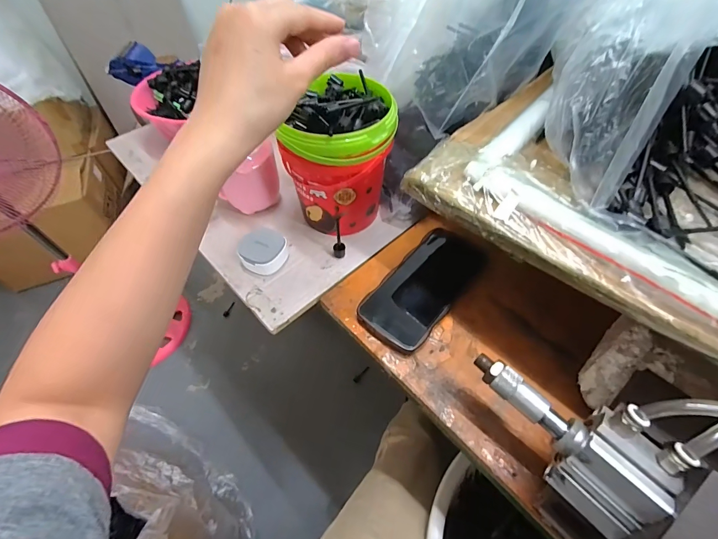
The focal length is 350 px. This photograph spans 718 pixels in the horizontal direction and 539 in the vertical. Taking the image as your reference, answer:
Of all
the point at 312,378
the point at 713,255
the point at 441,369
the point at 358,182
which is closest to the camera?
the point at 713,255

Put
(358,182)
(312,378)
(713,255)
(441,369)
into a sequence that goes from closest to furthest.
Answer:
(713,255) → (441,369) → (358,182) → (312,378)

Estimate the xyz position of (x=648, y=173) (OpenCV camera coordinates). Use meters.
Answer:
(0.244, -0.081, 0.295)

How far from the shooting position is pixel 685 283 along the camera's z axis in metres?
0.232

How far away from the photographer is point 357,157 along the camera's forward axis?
36.0 cm

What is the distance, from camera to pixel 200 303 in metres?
1.218

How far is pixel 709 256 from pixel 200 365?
117.9 centimetres

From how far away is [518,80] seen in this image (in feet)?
1.295

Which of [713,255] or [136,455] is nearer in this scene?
[713,255]

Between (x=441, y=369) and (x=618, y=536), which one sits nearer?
(x=618, y=536)

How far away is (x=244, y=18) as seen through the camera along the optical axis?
0.205m

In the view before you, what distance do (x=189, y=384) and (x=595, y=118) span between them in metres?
1.148

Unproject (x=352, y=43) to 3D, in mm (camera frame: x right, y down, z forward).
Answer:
(-5, -161, 249)

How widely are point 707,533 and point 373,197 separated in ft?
1.257

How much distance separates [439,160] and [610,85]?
0.139 meters

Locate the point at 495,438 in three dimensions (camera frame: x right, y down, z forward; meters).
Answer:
(0.125, 0.155, 0.320)

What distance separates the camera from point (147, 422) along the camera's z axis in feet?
2.221

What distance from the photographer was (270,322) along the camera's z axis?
1.288ft

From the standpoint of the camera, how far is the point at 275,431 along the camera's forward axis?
3.361 feet

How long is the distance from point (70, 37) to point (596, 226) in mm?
1792

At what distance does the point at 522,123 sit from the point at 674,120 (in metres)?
0.119

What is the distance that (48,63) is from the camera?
44.81 inches
